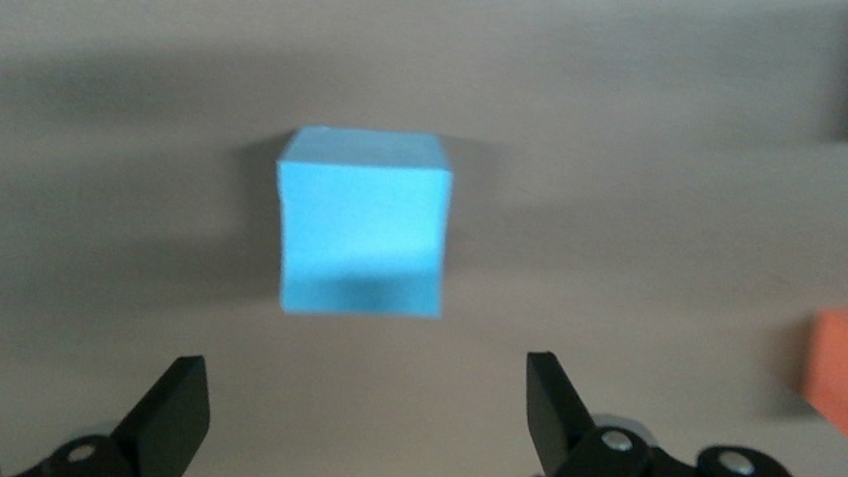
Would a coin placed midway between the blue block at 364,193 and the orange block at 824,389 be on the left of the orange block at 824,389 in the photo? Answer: yes
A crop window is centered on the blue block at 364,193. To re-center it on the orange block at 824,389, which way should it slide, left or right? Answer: right
